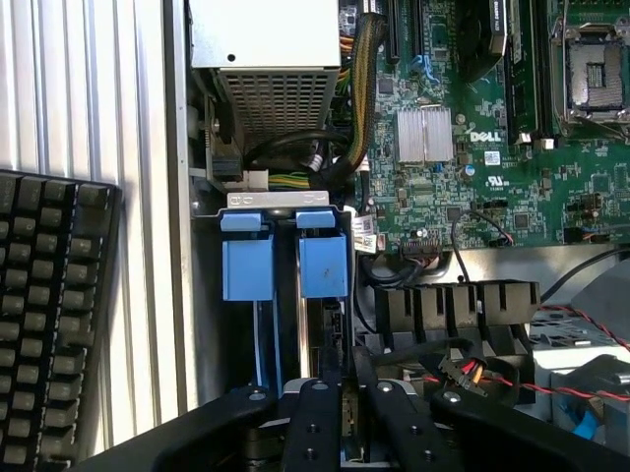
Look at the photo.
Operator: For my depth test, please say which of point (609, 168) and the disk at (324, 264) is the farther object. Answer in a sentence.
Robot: Of point (609, 168) and the disk at (324, 264), the one farther from the camera is point (609, 168).
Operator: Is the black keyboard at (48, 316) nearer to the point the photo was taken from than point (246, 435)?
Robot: Nope
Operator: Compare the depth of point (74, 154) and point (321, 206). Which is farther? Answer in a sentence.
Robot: Ranking point (74, 154) and point (321, 206) by depth, the farther comes out as point (74, 154).
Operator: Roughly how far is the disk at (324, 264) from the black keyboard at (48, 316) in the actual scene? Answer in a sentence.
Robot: The vector from the disk at (324, 264) to the black keyboard at (48, 316) has a length of 240 mm.
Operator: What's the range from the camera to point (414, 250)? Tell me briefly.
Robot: Point (414, 250) is at a depth of 312 mm.
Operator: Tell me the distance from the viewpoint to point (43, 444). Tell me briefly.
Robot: In camera coordinates, point (43, 444) has a depth of 281 mm.
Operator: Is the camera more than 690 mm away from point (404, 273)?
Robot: Nope
